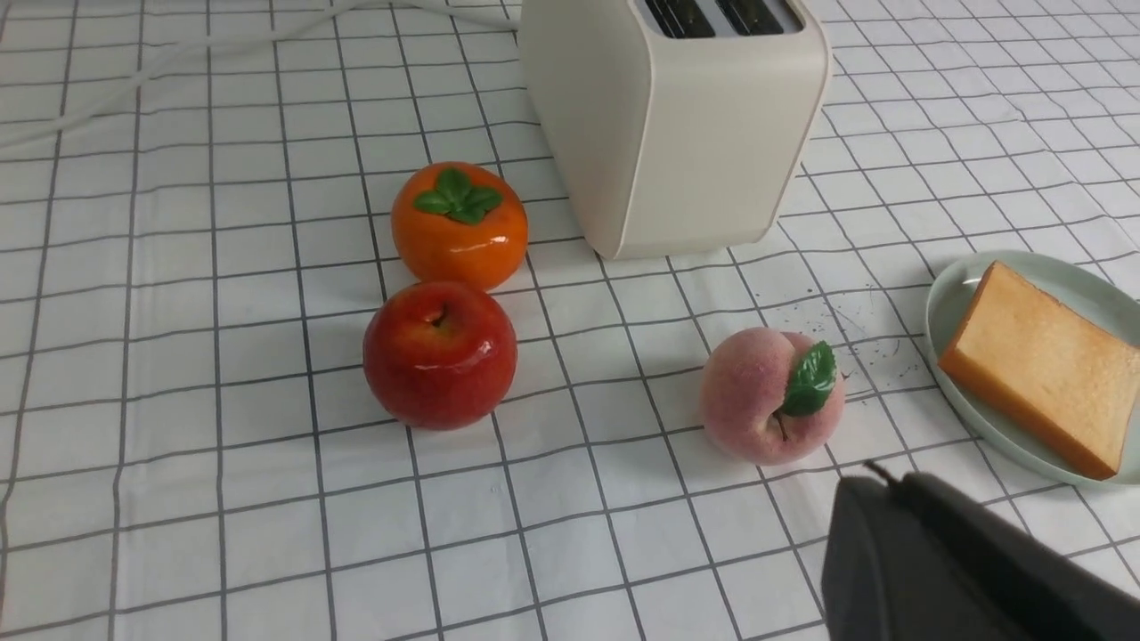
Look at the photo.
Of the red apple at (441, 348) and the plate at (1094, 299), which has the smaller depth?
The red apple

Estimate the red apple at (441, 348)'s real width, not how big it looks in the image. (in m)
About 0.08 metres

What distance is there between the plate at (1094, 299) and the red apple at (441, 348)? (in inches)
About 19 inches

